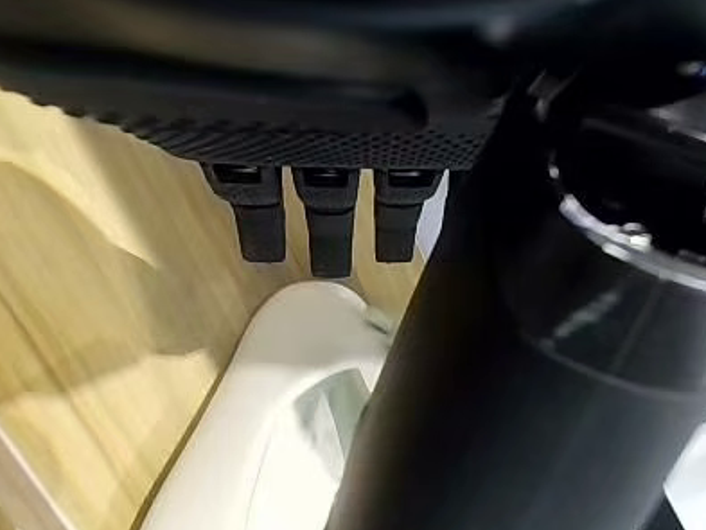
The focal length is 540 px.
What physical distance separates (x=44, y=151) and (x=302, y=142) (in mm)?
122

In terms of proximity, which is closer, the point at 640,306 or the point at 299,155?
the point at 640,306

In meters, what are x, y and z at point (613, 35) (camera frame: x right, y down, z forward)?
(0.024, -0.021, 0.048)

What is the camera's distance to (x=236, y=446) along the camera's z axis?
0.179m

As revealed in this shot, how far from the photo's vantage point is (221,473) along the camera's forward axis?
0.569ft

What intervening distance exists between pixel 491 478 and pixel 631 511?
0.052 feet

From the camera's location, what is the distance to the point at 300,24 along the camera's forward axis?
51 millimetres

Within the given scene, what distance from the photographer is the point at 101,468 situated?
0.511 feet

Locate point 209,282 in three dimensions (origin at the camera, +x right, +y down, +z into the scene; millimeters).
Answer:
(-56, 7, 218)

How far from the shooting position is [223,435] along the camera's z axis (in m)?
0.182

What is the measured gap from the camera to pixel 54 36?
0.055m

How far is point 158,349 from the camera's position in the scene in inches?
7.41

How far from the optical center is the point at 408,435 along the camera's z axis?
60 millimetres

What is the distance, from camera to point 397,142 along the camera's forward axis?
3.05 inches

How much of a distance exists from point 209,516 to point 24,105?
5.13 inches

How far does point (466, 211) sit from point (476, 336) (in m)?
0.013

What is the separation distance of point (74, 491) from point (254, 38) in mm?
138

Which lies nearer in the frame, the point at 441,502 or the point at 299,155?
the point at 441,502

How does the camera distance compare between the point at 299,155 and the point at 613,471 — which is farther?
the point at 299,155

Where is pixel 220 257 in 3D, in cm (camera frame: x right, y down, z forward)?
(-5.4, -0.3, 22.6)

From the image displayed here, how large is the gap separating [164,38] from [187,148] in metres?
0.026
